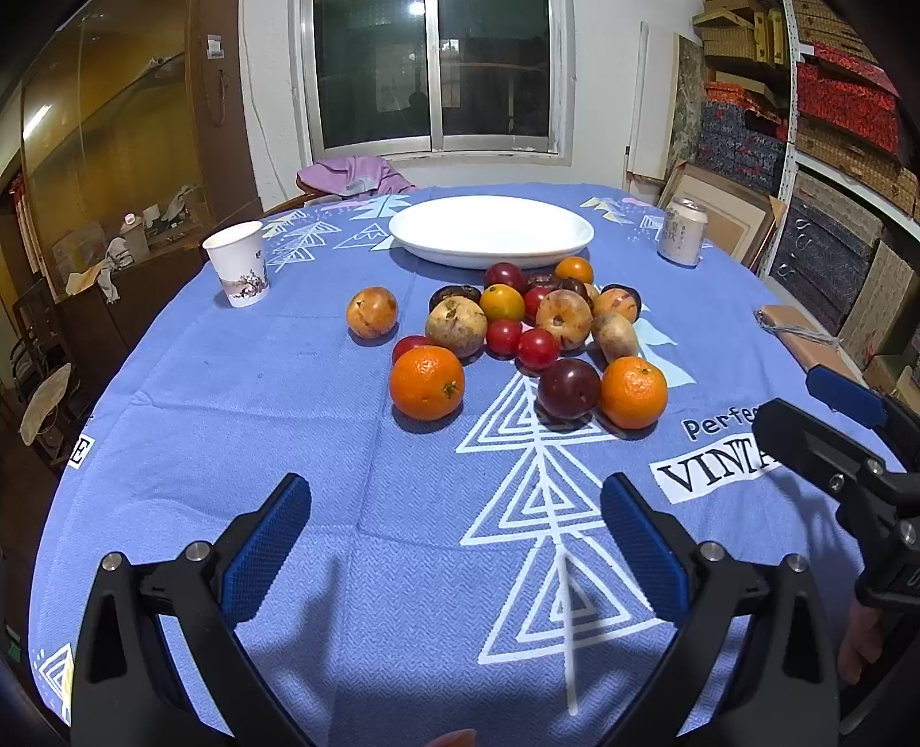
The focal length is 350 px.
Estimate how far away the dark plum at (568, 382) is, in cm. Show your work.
Physical span ≈ 3.8 cm
Opposite edges: (568, 358), (568, 421)
Span in pixels = 421 − 358 = 63 px
Distance = focal length × physical span ÷ span in pixels = 350 × 3.8 ÷ 63 = 21.1 cm
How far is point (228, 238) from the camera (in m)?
0.323
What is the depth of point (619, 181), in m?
1.357
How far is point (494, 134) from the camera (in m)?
1.317
